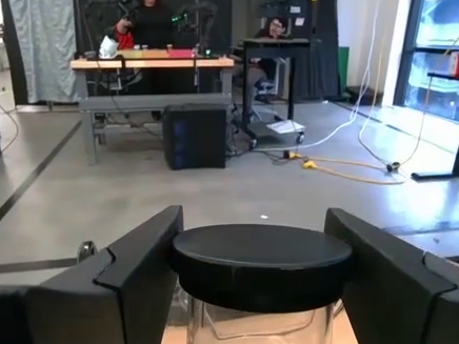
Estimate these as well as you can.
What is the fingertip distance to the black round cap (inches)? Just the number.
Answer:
1.5
